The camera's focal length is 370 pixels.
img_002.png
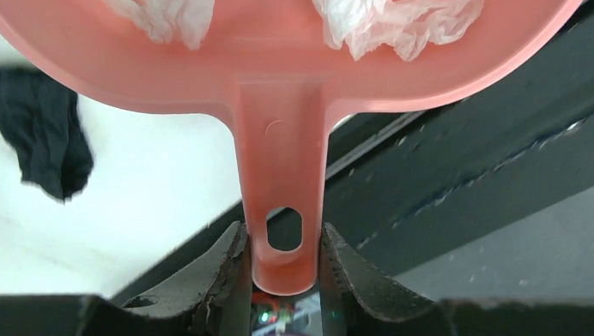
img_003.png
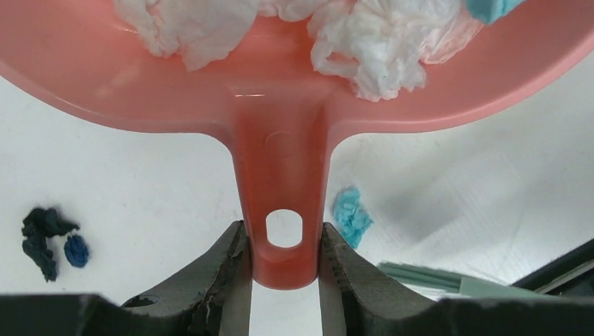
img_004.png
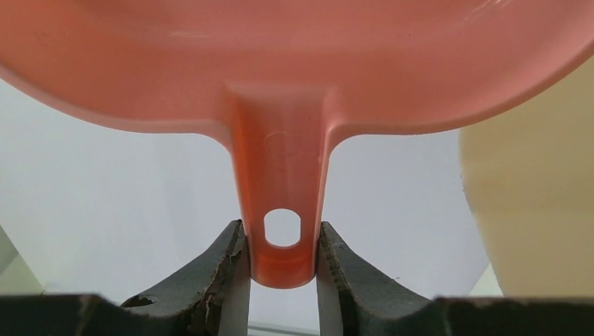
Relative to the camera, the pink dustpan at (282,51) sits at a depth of 105 millimetres.
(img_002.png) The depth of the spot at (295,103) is 101 millimetres.
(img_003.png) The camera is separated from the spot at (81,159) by 392 millimetres.
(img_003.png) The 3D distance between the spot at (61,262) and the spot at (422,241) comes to 404 millimetres.
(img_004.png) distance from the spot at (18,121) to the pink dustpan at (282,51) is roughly 537 millimetres
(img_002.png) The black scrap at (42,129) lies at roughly 211 millimetres from the camera.
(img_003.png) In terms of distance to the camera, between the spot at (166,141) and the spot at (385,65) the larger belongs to the spot at (166,141).
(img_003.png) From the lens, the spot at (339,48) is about 96 millimetres away.
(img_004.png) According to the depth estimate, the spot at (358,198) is 501 millimetres from the camera.
